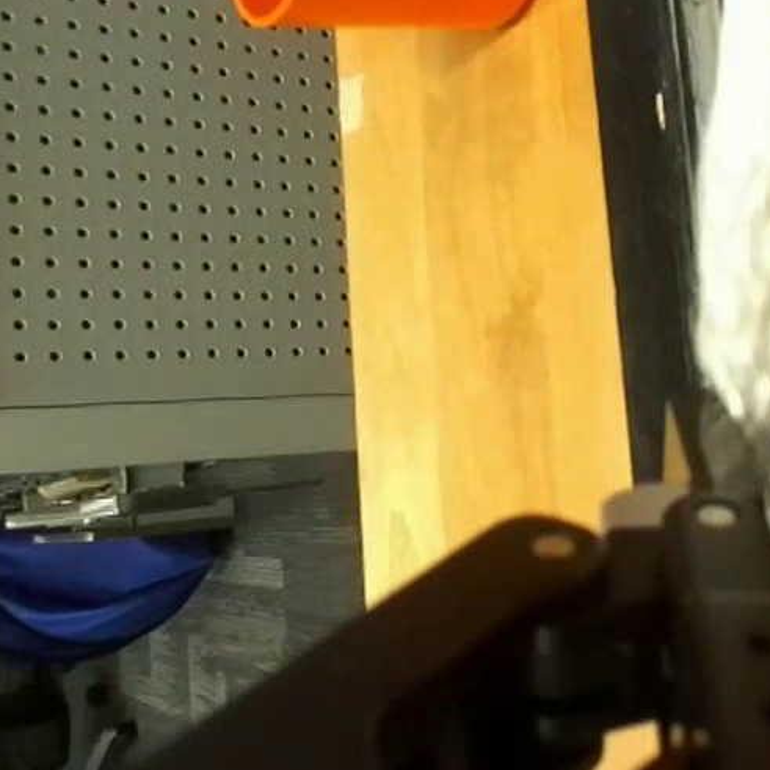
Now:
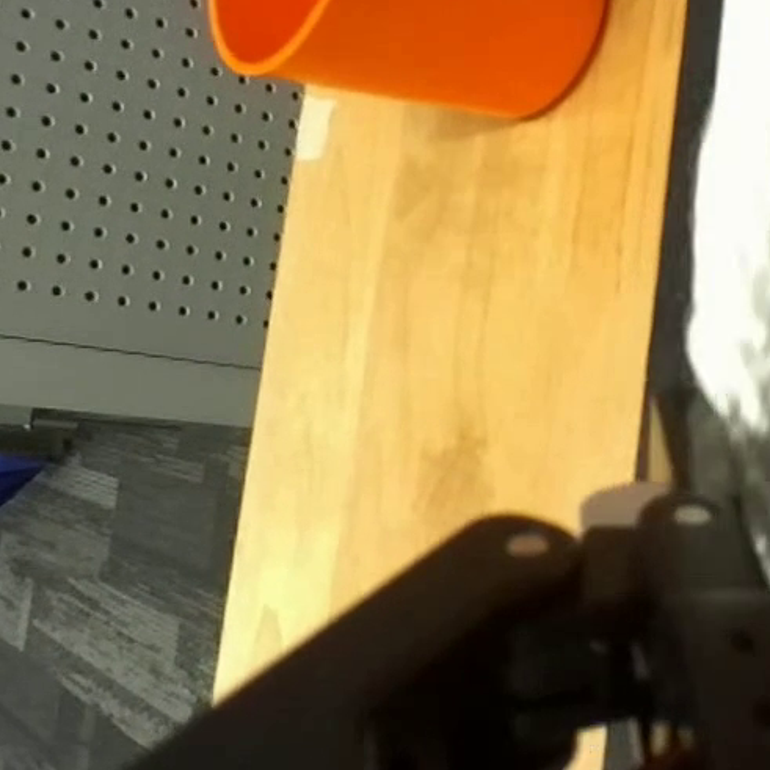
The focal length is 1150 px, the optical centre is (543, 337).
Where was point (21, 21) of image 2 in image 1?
[105, 123]
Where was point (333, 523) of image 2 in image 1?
[430, 420]
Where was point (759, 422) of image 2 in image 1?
moved
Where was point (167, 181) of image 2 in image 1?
[258, 238]
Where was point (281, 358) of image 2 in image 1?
[364, 303]
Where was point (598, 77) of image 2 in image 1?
out of view
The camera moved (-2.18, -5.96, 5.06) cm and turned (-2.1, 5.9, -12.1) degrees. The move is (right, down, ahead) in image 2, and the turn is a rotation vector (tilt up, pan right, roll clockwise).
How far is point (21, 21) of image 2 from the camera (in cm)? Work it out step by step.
Match in image 1: (105, 123)
Lens distortion: small
With the camera's turn undone = (105, 123) rotated by (2.1, -5.9, 12.1) degrees = (23, -36)
Disparity in y = -36 − 21 = -57 px
Pixels from centre = -36 − 337 = -373 px
Depth = (focal length × move down − pixels from centre × move ahead) ÷ disparity = (1150 × (-5.96) − (-373) × 5.06) ÷ (-57) = (-6854 − (-1887.38)) ÷ (-57) = -4966.62 ÷ (-57) = 87.1 cm
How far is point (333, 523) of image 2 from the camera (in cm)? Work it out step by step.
Match in image 1: (430, 420)
Lens distortion: small
With the camera's turn undone = (430, 420) rotated by (2.1, -5.9, 12.1) degrees = (299, 341)
Disparity in y = 341 − 523 = -182 px
Pixels from centre = 341 − 337 = 4 px
Depth = (focal length × move down − pixels from centre × move ahead) ÷ disparity = (1150 × (-5.96) − 4 × 5.06) ÷ (-182) = (-6854 − 20.24) ÷ (-182) = -6874.24 ÷ (-182) = 37.8 cm
